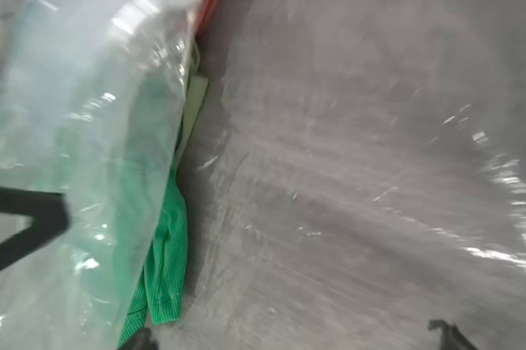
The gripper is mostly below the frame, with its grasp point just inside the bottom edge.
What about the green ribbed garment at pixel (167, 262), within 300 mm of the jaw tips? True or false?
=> True.
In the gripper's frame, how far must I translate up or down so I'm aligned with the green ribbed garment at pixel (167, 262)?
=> 95 mm down.
